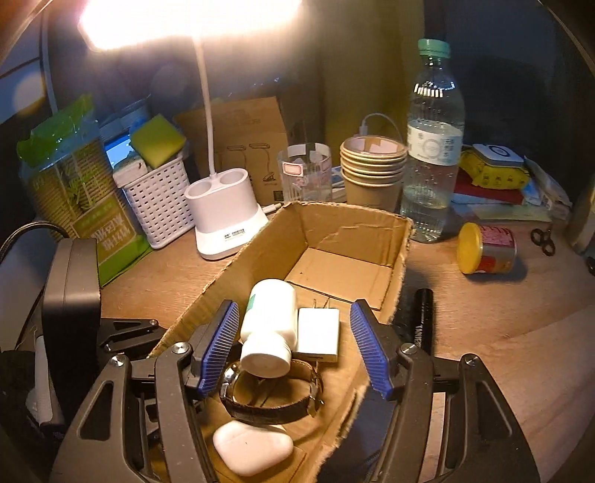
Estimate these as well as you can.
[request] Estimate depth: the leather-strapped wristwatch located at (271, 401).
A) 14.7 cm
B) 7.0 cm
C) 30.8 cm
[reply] A)
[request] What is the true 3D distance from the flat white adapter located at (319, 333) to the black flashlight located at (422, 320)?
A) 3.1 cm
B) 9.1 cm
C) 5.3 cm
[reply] B)
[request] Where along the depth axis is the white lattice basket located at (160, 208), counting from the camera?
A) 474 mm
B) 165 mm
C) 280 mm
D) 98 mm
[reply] C)
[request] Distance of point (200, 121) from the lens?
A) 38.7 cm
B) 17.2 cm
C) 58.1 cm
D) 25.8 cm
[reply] D)
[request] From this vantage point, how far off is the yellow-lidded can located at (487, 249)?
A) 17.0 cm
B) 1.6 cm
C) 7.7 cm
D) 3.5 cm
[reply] A)
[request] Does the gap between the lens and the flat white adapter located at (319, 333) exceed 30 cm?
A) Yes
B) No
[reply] B)
